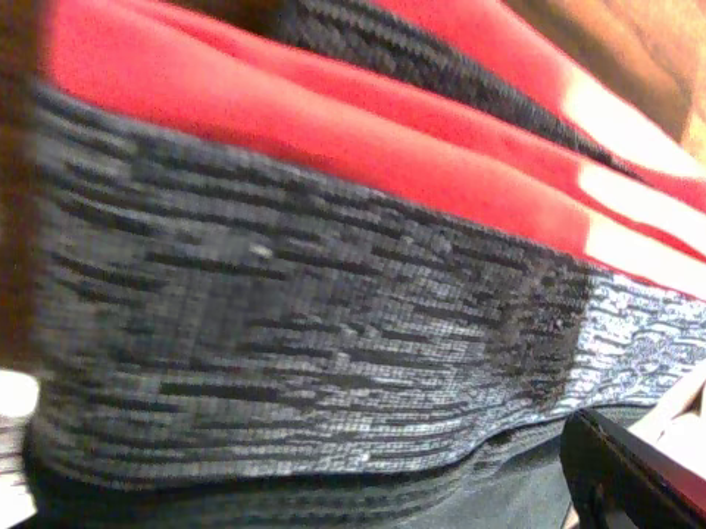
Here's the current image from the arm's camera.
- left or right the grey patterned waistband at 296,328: left
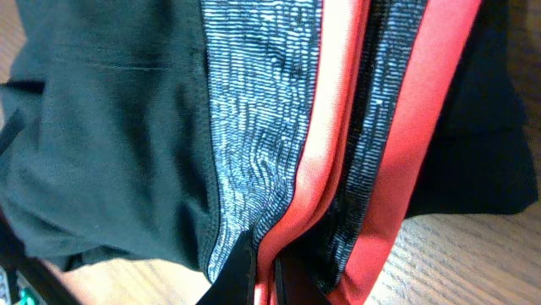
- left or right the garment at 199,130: left
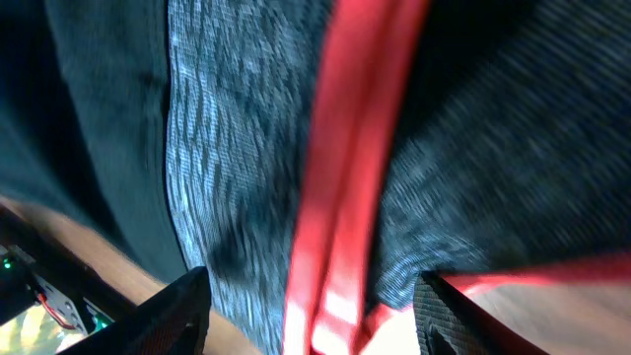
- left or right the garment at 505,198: right
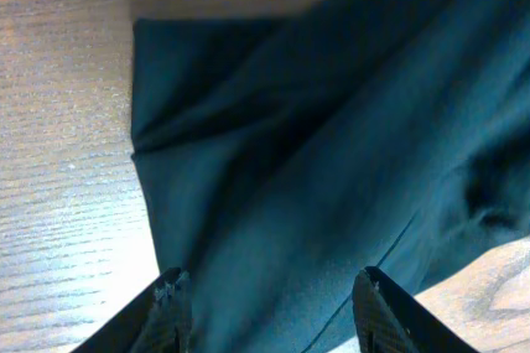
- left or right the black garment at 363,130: right
